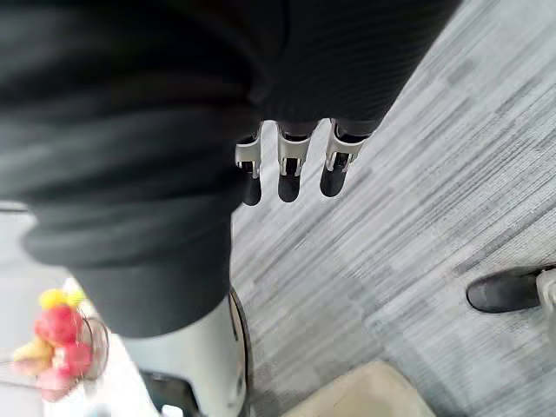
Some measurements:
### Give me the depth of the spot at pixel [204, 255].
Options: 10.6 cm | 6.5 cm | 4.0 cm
6.5 cm

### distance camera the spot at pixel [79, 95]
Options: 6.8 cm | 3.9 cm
3.9 cm

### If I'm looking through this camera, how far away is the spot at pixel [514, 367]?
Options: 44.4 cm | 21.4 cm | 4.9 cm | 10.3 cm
44.4 cm

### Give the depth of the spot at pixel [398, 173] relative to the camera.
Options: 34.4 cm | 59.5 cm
59.5 cm

